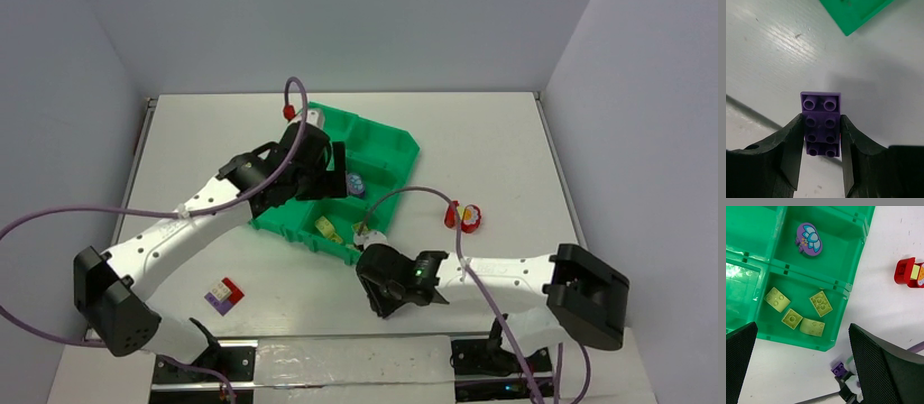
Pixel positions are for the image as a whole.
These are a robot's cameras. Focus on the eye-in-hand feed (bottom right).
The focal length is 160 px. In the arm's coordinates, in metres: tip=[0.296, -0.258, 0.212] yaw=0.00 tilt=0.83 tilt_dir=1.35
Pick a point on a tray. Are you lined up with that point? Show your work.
Tray: pixel (766, 262)
Going straight down, the gripper lands at: (784, 307)
Error right in the image ~ -0.035 m
Error up in the image ~ 0.076 m
Image right, in the arm's axes = (cos(yaw), sin(yaw)) = (cos(0.00), sin(0.00)) = (1.000, 0.000)
Image up, in the arm's axes = (-sin(yaw), cos(yaw)) = (0.000, 1.000)
Move = error right * image right + error up * image up = -0.035 * (1.000, 0.000) + 0.076 * (0.000, 1.000) = (-0.035, 0.076) m
Goal = tip + move = (0.296, -0.258) + (-0.035, 0.076) = (0.261, -0.182) m
Distance to move = sqrt((-0.035)**2 + 0.076**2) = 0.084 m
Lined up (within 0.02 m)? 0.084 >= 0.02, so no
